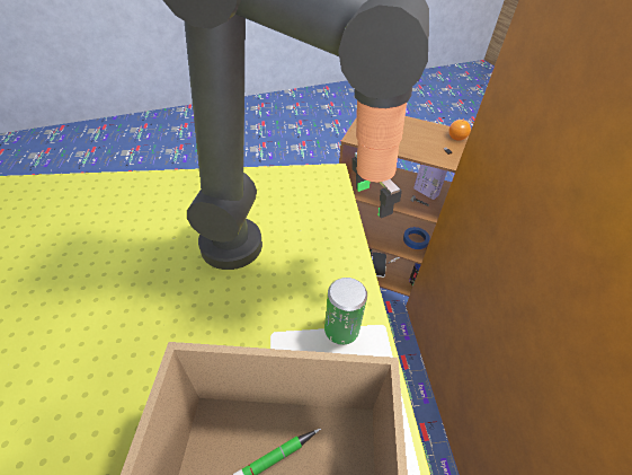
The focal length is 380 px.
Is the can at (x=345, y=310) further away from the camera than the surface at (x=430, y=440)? no
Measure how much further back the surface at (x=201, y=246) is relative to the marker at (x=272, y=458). Estimated 253 mm.
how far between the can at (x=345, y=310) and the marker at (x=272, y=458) Estimated: 235 mm.
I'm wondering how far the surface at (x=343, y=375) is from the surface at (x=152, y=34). About 2648 mm.
